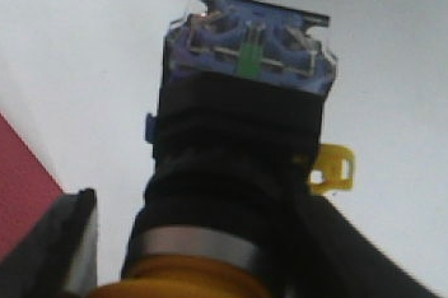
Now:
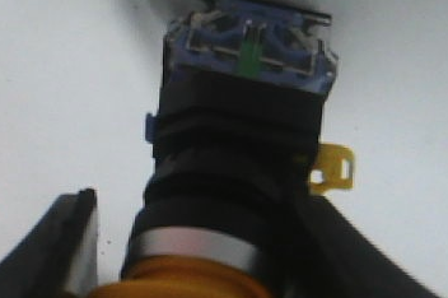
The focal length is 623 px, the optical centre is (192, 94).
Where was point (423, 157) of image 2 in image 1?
[418, 114]
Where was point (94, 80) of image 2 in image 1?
hidden
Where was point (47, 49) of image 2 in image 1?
[142, 42]
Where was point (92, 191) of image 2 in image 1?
on the gripper
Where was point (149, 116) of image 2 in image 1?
on the gripper
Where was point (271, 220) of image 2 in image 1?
on the gripper
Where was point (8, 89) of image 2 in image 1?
[105, 81]
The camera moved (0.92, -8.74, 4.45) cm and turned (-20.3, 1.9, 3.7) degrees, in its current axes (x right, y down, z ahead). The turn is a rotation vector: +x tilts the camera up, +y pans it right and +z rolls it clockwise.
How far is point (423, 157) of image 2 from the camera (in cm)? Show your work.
Same point in image 1: (418, 114)
Lens distortion: small
With the camera's turn undone = (418, 114) rotated by (20.3, -1.9, -3.7) degrees = (400, -128)
Parallax in y = -128 - 157 = -285 px
Pixels from centre = -128 - 94 = -222 px
Depth = (focal length * move down - pixels from centre * move ahead) / parallax = (623 * (-8.74) - (-222) * 4.45) / (-285) = (-5445.02 - (-987.9)) / (-285) = -4457.12 / (-285) = 15.6 cm
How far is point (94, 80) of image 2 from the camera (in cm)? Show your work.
Same point in image 1: hidden, so can't triangulate
Depth ~ 17.4 cm
